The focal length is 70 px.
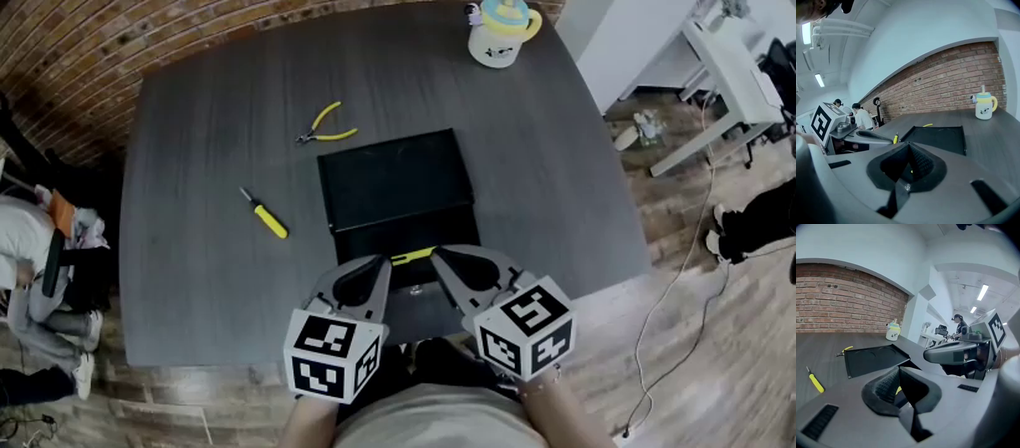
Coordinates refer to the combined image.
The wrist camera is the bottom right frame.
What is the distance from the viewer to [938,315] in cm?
235.6

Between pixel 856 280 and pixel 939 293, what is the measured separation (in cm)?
213.6

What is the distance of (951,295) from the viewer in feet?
9.81

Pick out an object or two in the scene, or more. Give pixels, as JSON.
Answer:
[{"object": "yellow knife", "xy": [898, 390]}]

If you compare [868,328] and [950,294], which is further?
[950,294]

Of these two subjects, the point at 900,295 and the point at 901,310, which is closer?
the point at 900,295

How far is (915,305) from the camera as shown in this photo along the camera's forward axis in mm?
1015

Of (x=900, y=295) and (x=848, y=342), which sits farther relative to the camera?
(x=900, y=295)

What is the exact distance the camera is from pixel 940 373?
1.117 ft

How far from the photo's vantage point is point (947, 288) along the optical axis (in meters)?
2.30

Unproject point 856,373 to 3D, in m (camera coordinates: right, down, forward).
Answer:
(-0.134, 0.103, 0.131)

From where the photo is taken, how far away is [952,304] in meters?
3.84

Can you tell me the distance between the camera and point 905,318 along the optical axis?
114.2 cm

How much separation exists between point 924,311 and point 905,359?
118.5 cm

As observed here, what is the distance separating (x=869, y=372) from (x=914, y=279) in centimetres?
127.6

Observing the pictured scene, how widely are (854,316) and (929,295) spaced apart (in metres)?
1.24

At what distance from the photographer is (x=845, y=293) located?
418 millimetres

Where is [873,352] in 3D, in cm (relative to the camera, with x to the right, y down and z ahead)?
(-14.0, 6.9, 24.5)
